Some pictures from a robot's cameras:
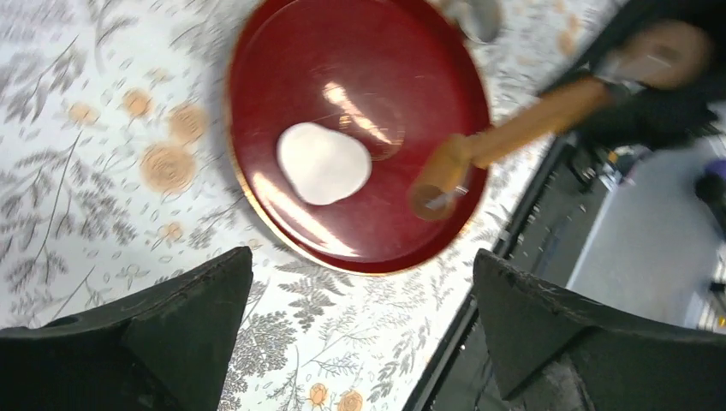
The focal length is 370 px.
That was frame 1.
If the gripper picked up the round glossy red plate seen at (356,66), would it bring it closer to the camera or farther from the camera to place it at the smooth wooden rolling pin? closer
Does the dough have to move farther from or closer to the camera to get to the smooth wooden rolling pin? closer
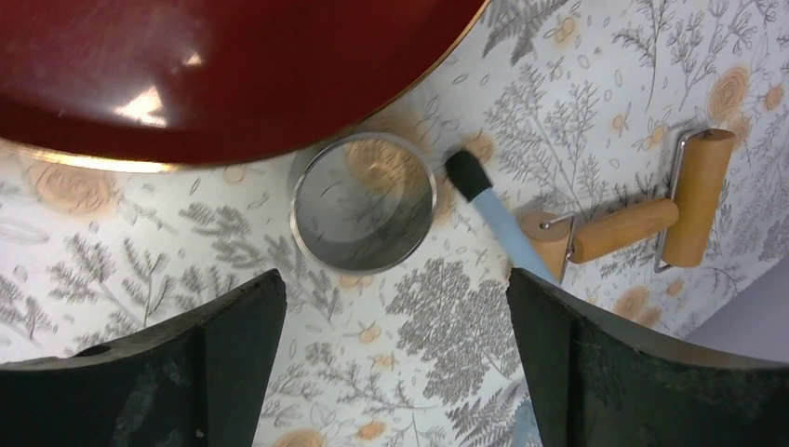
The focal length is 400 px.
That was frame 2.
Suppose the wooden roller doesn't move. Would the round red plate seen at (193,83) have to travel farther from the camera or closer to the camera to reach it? farther
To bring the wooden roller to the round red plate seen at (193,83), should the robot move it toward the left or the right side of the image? left
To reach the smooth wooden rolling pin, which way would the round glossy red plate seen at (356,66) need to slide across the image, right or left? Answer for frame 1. right
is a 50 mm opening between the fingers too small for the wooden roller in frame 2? No
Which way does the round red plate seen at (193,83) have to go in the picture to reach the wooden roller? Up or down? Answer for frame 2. down
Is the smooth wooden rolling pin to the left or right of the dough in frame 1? right
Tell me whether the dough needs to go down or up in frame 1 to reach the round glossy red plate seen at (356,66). up
